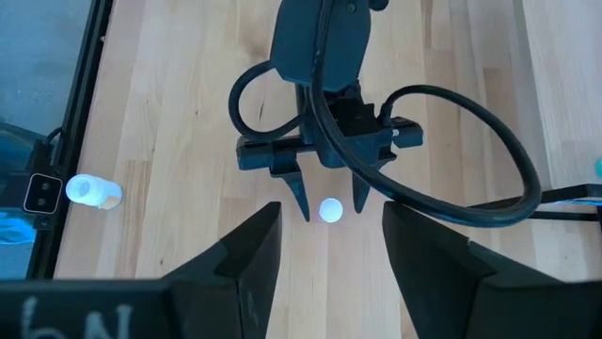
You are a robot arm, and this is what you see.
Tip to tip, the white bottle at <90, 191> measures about 6.3 centimetres.
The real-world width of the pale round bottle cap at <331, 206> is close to 2.7 centimetres.
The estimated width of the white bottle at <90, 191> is 3.3 centimetres.
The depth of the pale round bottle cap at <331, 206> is 34.1 centimetres.
